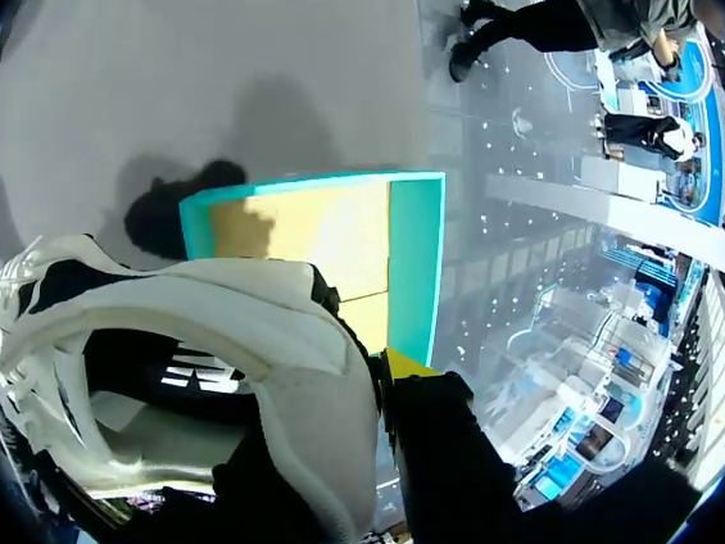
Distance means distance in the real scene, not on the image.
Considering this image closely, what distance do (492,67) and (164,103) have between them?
0.63m

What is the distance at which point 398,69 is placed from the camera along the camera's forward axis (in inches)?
14.30

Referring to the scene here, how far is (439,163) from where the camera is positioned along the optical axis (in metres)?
0.46

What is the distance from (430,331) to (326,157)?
305mm

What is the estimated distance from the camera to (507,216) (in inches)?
22.96

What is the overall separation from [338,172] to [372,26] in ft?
0.90

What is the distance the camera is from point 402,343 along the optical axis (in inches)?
19.20

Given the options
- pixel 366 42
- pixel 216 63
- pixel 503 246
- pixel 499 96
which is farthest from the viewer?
pixel 503 246

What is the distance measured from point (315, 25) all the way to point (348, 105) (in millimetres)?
155

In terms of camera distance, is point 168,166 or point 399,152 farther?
point 399,152

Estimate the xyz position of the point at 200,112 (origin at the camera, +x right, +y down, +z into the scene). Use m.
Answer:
(-0.227, -0.217, 0.280)

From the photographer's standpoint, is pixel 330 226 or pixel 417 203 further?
pixel 330 226

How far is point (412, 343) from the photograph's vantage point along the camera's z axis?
17.86 inches

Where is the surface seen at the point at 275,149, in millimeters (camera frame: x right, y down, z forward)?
(-125, -173, 346)

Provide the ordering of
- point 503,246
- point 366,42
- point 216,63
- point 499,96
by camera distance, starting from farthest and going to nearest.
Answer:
point 503,246, point 499,96, point 366,42, point 216,63

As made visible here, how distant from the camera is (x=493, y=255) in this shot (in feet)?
2.00

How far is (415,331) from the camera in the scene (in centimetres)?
44.0

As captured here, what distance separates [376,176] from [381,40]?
0.29 m

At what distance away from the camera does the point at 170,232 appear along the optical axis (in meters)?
0.32

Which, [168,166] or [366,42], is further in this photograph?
[366,42]

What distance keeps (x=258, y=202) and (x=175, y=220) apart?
0.431 feet

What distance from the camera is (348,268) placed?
45.5 centimetres

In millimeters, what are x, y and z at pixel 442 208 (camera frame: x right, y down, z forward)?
(100, -79, 325)
